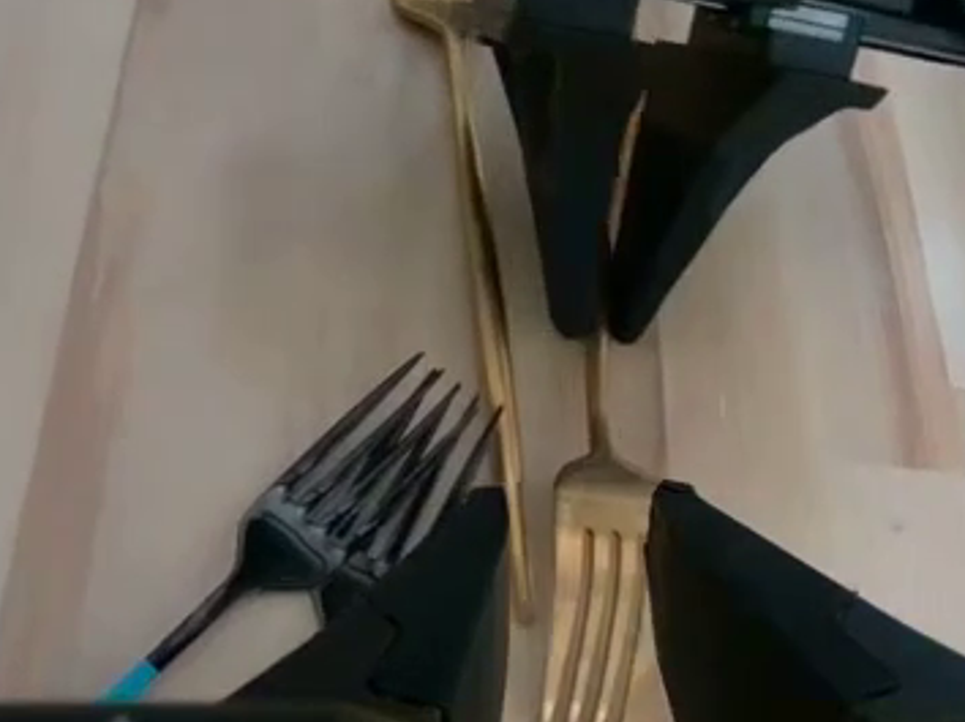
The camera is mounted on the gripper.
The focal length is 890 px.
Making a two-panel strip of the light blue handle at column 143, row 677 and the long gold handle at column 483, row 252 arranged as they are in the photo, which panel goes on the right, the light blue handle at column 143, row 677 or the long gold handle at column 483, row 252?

The long gold handle.

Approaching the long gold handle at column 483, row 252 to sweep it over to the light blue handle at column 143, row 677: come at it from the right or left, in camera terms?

Right.

